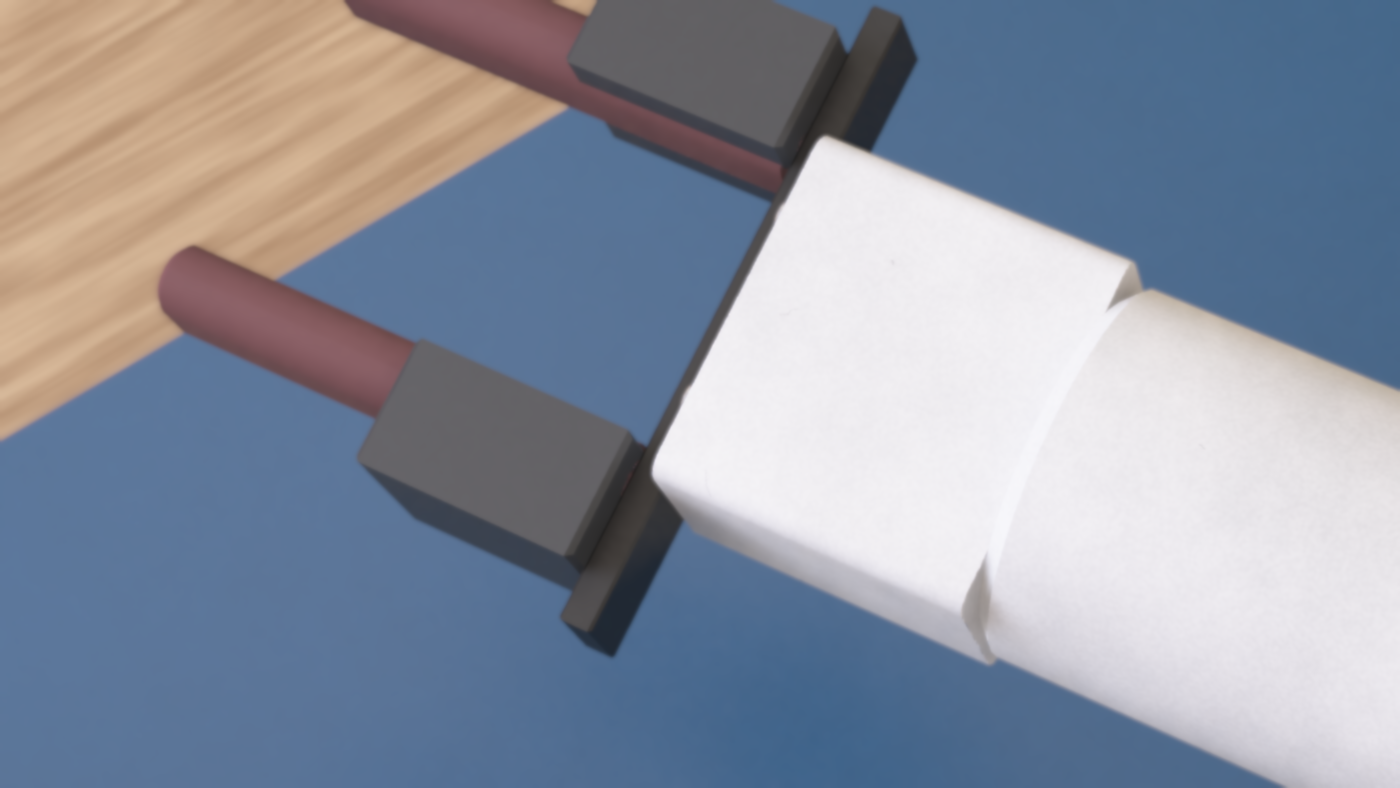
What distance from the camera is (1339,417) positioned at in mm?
616

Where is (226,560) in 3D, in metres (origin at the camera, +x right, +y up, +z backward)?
(-0.096, -0.034, -0.821)

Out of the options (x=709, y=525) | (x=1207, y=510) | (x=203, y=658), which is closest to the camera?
(x=1207, y=510)

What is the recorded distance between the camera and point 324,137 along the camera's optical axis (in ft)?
6.08

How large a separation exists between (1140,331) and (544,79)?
118 mm

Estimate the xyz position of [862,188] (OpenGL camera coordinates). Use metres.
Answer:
(0.026, 0.033, -0.649)

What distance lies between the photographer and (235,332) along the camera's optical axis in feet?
2.22

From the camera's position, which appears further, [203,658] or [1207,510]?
[203,658]

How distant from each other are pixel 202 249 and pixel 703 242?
184mm

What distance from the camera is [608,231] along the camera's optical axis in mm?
848

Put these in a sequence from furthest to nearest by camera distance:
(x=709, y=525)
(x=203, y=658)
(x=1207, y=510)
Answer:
(x=203, y=658)
(x=709, y=525)
(x=1207, y=510)

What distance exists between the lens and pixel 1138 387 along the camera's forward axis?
61.9 centimetres

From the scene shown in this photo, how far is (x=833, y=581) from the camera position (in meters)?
0.66

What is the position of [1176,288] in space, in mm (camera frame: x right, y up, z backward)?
(99, 22, -837)

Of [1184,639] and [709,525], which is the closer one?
[1184,639]

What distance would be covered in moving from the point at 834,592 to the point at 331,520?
186 mm

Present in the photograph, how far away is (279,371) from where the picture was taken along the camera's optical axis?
26.89 inches

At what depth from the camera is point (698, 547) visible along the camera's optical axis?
818 mm

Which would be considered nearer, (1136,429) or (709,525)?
(1136,429)

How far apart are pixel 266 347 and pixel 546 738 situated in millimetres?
154

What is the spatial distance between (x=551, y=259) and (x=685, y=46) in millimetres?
185

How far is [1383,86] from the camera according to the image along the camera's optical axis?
0.85 m

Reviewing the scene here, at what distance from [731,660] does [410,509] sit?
0.470 ft
